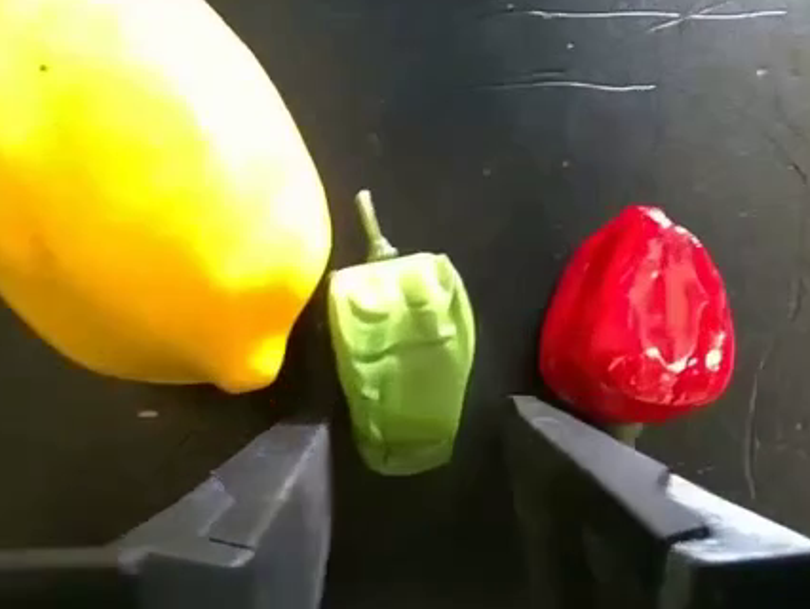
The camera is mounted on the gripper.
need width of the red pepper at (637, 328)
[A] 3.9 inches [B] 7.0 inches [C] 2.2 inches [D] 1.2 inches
[D]
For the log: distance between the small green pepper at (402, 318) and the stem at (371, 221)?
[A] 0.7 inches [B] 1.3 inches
[B]
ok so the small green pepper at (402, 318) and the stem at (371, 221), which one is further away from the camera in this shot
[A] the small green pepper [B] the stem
[B]
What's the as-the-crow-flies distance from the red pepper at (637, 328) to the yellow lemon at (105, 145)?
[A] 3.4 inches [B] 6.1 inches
[A]
